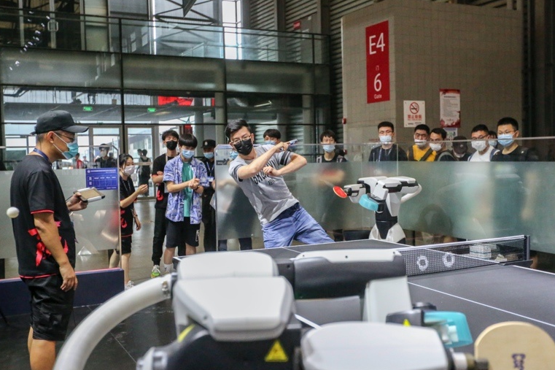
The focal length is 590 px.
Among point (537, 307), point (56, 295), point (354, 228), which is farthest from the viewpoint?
point (354, 228)

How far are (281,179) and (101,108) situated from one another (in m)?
9.56

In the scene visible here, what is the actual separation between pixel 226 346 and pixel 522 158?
203 inches

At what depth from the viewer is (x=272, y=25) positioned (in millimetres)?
17345

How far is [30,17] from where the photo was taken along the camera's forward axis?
12390 millimetres

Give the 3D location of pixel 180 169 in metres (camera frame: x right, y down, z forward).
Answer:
(-1.05, -0.17, 6.41)

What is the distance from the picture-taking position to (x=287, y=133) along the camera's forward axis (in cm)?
1523

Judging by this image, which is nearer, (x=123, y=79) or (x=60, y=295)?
(x=60, y=295)

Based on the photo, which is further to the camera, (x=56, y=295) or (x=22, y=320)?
(x=22, y=320)

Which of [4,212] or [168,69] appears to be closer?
[4,212]

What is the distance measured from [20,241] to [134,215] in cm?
352

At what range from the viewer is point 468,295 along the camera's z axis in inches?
92.5

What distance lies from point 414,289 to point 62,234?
1873mm

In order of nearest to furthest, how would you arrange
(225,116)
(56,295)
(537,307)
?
1. (537,307)
2. (56,295)
3. (225,116)

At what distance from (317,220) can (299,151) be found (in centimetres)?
82

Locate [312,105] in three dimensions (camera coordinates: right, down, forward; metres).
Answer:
(0.90, -2.05, 15.21)

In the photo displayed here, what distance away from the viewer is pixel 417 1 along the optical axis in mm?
9739

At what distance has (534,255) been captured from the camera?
17.4 ft

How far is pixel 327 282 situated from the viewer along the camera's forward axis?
1.05 m

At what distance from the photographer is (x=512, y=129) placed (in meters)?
5.95

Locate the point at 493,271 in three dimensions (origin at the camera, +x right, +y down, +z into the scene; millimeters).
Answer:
(1032, 415, 2822)

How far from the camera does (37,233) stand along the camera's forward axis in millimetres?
3027

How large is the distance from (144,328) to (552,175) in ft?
12.3
